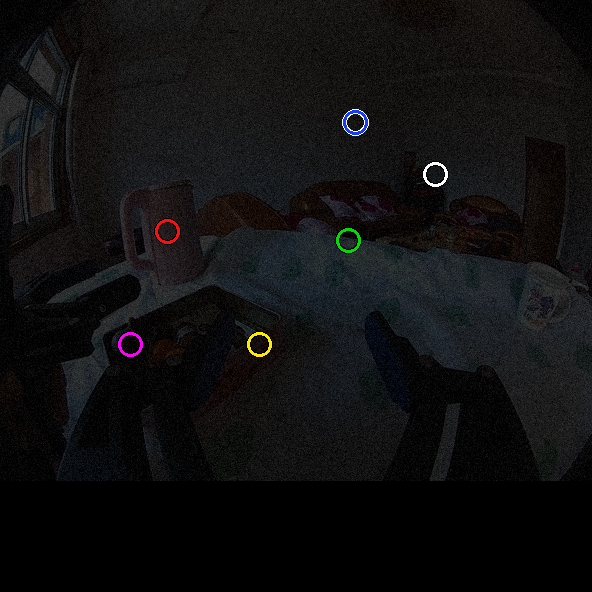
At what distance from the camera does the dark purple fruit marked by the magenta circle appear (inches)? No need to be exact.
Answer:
8
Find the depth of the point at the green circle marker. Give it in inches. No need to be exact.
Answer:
19
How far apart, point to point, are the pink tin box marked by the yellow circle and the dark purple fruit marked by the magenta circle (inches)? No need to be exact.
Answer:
6
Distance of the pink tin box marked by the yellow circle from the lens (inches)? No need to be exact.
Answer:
9
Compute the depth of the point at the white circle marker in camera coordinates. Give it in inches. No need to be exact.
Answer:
145
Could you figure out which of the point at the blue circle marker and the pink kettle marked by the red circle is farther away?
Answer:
point at the blue circle marker
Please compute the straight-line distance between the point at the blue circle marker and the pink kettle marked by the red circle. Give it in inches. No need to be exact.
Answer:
144
